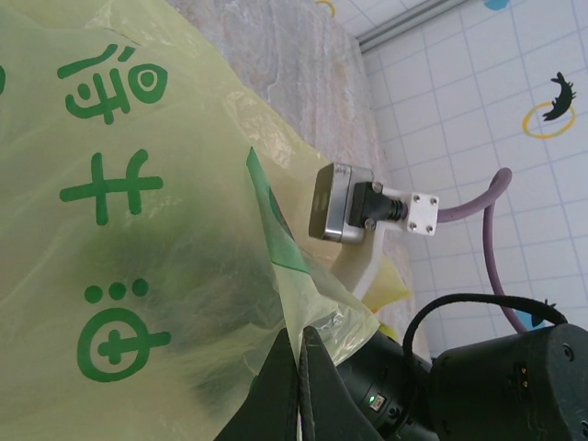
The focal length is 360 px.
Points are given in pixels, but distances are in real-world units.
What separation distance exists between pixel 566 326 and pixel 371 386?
8.6 centimetres

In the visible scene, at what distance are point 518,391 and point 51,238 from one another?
8.26 inches

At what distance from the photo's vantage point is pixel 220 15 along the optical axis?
0.39 meters

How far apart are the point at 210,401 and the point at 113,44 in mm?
200

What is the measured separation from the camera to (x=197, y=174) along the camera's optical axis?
0.18 meters

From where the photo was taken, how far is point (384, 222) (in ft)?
0.59

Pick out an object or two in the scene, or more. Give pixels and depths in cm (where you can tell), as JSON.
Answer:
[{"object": "purple cable", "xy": [490, 259]}, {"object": "silver block", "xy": [335, 204], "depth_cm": 18.1}]

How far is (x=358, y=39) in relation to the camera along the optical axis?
80.4 cm

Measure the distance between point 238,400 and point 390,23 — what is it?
0.83 m

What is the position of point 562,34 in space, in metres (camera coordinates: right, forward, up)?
(0.482, 0.637, 0.335)

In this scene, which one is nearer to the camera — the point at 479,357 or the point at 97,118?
the point at 479,357

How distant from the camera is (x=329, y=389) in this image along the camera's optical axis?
0.06 m

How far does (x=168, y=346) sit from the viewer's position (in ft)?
0.51

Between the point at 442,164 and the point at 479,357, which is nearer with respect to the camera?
the point at 479,357

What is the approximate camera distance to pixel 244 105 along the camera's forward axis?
260mm

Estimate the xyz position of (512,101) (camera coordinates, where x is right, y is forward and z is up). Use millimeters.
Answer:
(420, 682, 231)

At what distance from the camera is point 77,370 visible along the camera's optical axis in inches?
6.12

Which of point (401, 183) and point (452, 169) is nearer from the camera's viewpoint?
point (452, 169)
